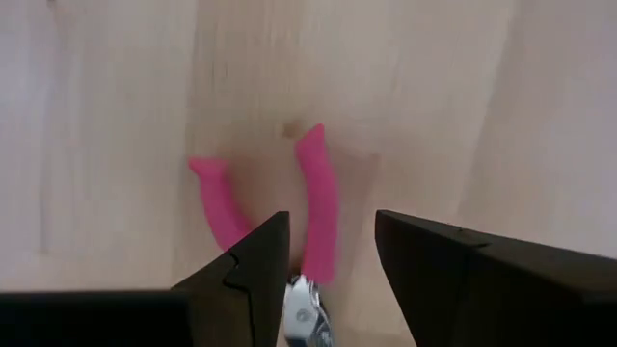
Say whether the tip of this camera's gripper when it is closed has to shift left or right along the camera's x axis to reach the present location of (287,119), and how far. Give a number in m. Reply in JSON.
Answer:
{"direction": "left", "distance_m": 0.021}

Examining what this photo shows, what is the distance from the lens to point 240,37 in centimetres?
14.3

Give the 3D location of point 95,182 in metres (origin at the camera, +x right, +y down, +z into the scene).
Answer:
(-0.107, 0.005, 0.157)

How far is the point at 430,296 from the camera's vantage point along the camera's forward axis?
0.233ft

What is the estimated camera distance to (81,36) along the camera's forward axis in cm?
14.2

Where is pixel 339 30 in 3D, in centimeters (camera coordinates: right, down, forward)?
(1.4, -6.5, 14.3)

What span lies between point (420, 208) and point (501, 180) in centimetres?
4.3

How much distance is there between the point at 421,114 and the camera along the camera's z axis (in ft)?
0.495

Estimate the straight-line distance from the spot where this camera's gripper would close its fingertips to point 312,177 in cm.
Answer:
4.6

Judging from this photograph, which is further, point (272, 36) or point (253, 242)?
point (272, 36)

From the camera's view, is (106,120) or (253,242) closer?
(253,242)

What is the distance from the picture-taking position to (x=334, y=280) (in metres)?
0.168

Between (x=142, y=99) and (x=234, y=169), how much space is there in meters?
0.054

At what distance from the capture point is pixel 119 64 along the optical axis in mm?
145

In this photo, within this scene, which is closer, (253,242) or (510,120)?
(253,242)

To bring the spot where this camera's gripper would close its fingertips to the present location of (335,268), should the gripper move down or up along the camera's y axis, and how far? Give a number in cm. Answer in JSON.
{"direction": "down", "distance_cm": 3.3}

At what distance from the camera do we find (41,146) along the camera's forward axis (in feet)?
0.501

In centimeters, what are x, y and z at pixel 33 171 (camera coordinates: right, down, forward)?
(-13.8, -0.1, 15.5)

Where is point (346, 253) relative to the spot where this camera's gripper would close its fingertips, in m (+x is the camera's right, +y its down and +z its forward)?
(0.010, 0.024, 0.057)

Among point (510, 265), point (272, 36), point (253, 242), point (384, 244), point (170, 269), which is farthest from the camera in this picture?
point (170, 269)

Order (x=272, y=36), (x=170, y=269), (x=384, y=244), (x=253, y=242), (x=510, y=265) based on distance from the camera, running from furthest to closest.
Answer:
(x=170, y=269), (x=272, y=36), (x=384, y=244), (x=253, y=242), (x=510, y=265)

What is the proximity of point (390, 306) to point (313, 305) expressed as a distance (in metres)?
0.045

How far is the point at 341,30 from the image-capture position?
0.143 metres

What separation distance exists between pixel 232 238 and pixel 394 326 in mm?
104

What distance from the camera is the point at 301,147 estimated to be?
15.2 cm

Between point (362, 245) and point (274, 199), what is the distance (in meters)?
0.053

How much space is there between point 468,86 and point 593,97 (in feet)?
0.204
